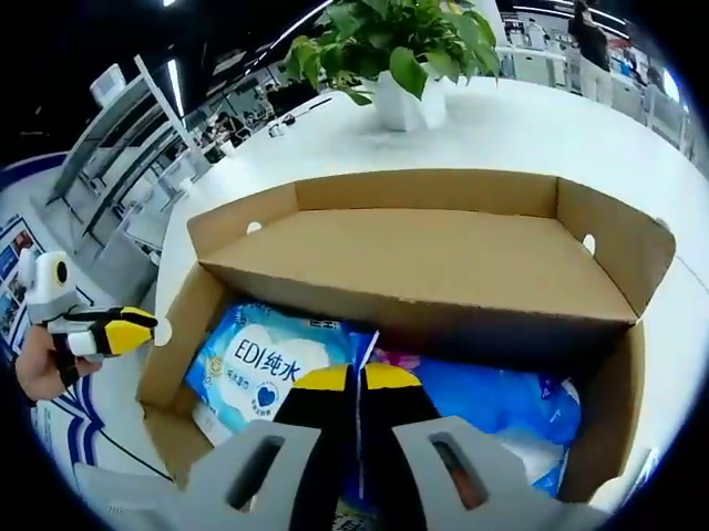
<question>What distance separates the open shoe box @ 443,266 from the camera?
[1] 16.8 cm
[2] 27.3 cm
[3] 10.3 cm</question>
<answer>3</answer>
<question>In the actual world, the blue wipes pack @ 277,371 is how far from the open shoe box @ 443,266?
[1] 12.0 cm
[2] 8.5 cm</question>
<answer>1</answer>
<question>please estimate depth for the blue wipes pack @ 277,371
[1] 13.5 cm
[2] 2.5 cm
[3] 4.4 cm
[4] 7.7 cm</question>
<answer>1</answer>
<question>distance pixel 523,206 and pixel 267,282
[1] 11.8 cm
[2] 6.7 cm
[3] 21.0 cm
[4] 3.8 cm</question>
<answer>3</answer>
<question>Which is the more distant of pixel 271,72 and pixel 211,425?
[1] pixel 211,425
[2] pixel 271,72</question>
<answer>2</answer>
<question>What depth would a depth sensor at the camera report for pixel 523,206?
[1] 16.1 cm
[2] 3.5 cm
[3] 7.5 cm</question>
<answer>1</answer>
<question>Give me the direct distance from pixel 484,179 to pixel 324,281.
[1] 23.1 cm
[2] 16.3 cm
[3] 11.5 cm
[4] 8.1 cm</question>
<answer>2</answer>
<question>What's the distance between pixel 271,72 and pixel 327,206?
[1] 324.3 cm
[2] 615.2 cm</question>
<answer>2</answer>
